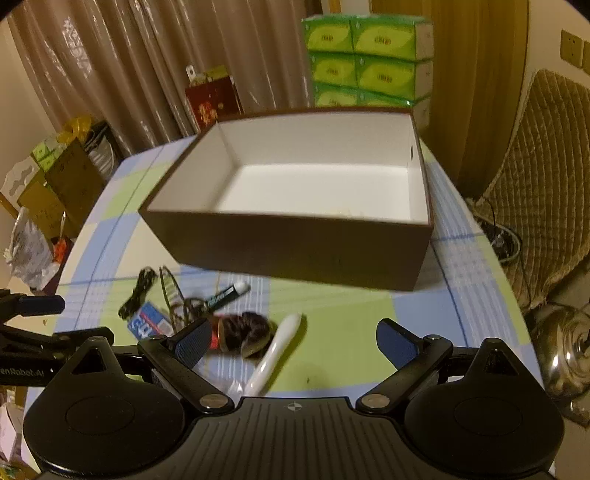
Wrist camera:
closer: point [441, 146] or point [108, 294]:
point [108, 294]
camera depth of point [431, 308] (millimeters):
285
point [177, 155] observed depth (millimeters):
609
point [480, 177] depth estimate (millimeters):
793
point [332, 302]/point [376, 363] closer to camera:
point [376, 363]
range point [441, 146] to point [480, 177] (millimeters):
224
